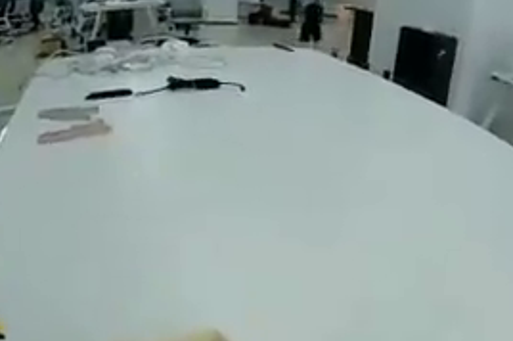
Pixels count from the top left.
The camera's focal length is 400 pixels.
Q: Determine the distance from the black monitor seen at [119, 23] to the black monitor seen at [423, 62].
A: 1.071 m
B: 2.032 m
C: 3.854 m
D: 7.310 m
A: C
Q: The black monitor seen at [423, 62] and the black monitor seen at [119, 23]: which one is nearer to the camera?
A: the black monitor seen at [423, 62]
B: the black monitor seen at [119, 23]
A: A
